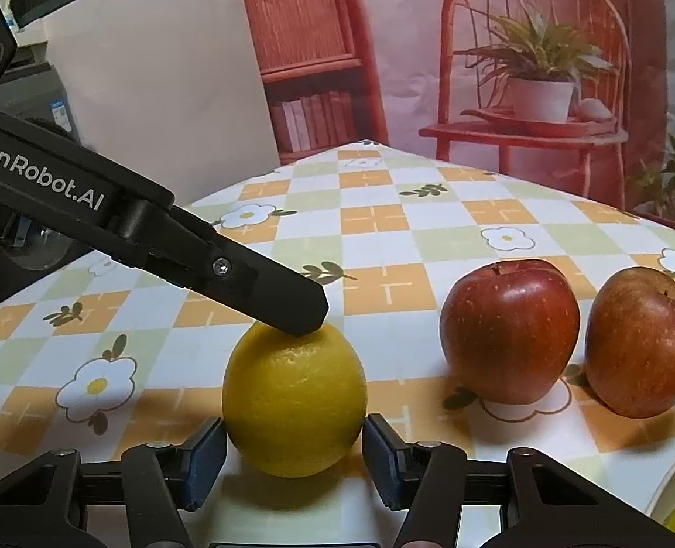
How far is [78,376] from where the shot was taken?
0.232 meters

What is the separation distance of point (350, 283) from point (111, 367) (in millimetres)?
161

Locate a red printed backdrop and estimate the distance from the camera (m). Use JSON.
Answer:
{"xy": [519, 30], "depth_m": 0.670}

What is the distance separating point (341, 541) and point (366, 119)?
0.752m

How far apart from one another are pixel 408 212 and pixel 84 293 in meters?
0.288

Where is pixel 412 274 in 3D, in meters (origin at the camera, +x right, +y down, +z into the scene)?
(0.049, 0.000, 0.286)

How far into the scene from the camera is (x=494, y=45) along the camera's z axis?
2.271ft

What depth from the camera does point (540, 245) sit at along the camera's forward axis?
30.3 cm

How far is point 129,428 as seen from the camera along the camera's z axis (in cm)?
19.2

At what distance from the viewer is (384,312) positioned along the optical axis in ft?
0.826

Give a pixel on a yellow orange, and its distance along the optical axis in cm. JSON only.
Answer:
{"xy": [294, 398], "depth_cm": 11.8}

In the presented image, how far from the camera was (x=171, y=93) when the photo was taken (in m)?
1.056

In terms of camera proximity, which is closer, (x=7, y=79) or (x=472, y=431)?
(x=472, y=431)

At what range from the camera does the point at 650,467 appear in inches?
5.33

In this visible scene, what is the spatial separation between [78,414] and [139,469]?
0.551 ft

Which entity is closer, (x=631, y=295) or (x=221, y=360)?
(x=631, y=295)

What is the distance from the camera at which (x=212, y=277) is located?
0.350ft

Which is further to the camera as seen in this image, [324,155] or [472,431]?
[324,155]

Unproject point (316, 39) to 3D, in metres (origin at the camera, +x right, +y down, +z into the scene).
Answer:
(-0.028, -0.424, 0.707)
